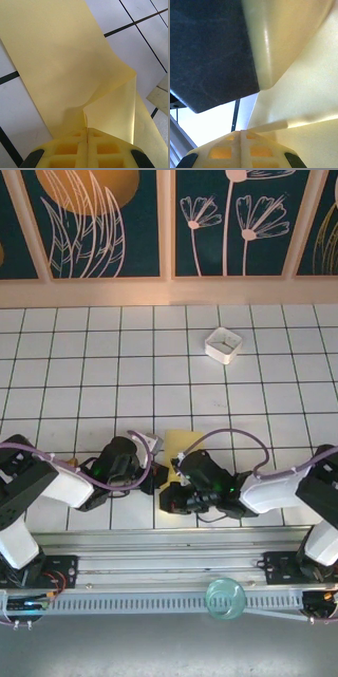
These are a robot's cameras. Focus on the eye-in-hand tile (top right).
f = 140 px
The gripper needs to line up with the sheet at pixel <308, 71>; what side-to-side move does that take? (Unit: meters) 0.030 meters to the right
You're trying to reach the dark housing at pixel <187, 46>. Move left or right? left
